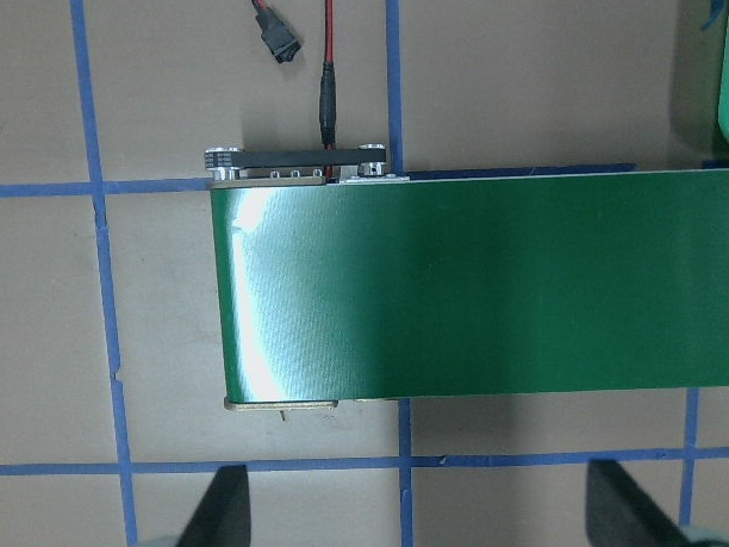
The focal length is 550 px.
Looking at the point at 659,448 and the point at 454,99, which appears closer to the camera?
the point at 454,99

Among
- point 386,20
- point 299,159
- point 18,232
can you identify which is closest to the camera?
point 299,159

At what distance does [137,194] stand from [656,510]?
1.378 ft

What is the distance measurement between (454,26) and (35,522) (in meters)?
0.544

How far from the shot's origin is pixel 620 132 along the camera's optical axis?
426 mm

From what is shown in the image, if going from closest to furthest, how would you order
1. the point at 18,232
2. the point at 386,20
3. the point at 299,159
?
the point at 299,159, the point at 386,20, the point at 18,232

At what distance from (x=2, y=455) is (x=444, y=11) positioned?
1.697ft

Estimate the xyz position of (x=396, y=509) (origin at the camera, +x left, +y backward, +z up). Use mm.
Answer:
(-27, -474, -203)

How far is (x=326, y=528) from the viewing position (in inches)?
18.86

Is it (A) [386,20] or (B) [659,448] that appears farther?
(B) [659,448]

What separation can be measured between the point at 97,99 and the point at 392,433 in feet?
1.169

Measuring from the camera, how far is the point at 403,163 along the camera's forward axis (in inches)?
17.01

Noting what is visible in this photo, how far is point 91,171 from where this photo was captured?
1.440 feet

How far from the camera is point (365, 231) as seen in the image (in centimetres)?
36.9

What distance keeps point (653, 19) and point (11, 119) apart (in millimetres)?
500

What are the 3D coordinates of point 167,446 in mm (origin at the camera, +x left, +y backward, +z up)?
(168, -471, -147)

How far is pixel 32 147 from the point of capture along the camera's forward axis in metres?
0.437

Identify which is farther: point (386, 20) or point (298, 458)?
point (298, 458)

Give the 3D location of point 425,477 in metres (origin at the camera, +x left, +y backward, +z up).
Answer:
(-0.052, -0.470, -0.174)

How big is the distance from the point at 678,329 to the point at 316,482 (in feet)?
1.008

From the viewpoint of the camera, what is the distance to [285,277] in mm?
374

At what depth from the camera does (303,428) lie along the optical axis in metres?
0.466

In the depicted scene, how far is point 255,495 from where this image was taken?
47.6 cm
